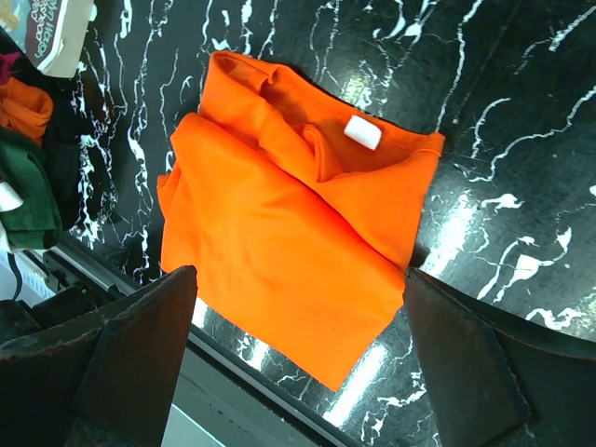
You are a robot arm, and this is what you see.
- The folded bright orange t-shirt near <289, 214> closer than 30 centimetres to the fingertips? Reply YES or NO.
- YES
